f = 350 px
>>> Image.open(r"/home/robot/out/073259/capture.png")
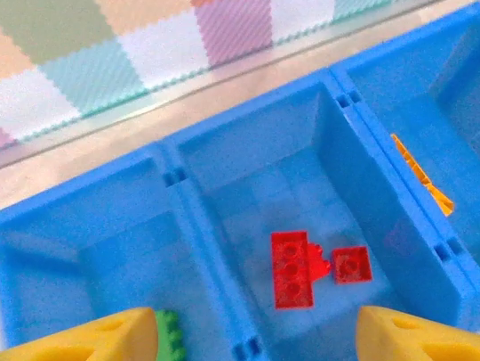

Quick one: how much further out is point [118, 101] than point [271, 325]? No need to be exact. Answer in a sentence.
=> The depth offset of point [118, 101] relative to point [271, 325] is 13 centimetres.
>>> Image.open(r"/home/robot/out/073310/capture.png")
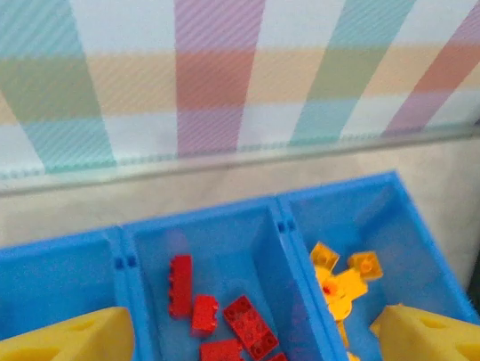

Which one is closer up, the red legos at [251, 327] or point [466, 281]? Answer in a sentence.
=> For the red legos at [251, 327] versus point [466, 281], closer to the camera is the red legos at [251, 327].
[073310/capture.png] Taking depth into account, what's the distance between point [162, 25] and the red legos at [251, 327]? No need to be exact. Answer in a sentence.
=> The real-world distance between point [162, 25] and the red legos at [251, 327] is approximately 32 centimetres.
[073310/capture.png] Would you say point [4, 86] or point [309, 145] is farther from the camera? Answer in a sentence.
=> Ranking point [4, 86] and point [309, 145] by depth, the farther comes out as point [309, 145].
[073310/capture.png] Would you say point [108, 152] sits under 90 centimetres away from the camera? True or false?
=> true
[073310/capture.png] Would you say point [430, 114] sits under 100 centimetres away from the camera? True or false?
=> true
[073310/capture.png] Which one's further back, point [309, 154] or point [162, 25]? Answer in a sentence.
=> Seen from the camera, of point [309, 154] and point [162, 25] the further one is point [309, 154].
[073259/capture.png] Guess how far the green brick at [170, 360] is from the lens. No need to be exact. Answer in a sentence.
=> Measured from the camera, the green brick at [170, 360] is 29 centimetres away.
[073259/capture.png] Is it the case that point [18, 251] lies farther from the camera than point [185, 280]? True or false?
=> false
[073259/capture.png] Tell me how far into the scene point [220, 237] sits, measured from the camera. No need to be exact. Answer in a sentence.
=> As far as I can tell, point [220, 237] is 29 centimetres from the camera.
